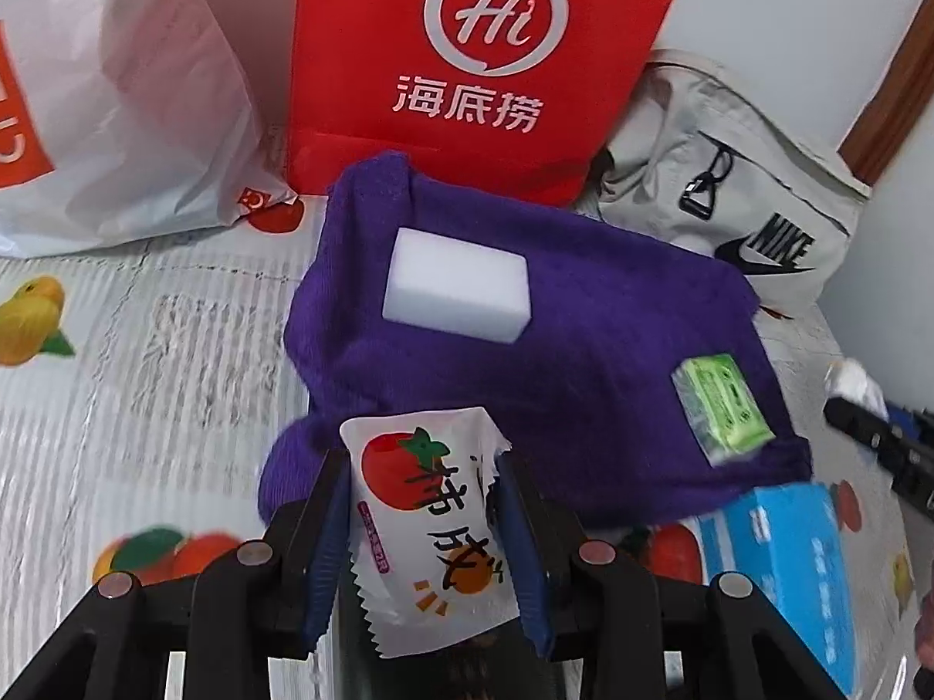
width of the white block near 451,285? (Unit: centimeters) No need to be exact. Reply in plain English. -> roughly 5 cm
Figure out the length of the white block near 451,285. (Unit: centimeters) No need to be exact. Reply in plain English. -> I'd guess 8 cm.
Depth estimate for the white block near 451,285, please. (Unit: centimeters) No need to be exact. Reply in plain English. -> 26 cm, roughly.
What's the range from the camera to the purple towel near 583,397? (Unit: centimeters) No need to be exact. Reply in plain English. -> About 27 cm.
